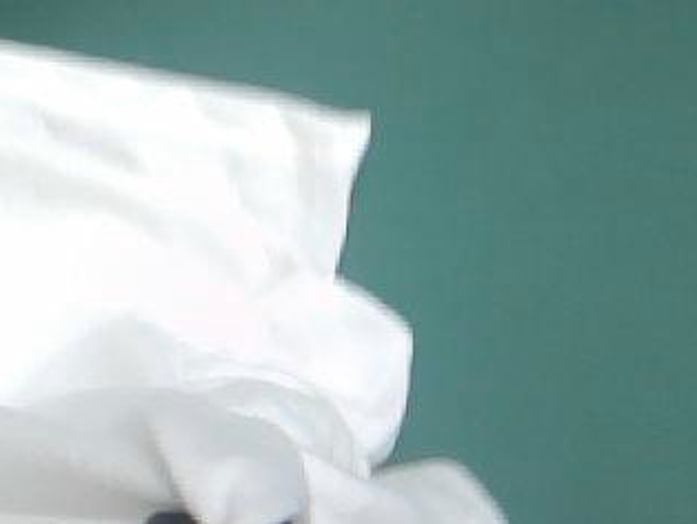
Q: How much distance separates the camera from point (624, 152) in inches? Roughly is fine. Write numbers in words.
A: Fifteen inches
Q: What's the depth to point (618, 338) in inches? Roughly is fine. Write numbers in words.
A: Fourteen inches
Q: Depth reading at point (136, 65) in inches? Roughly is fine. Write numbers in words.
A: Fourteen inches
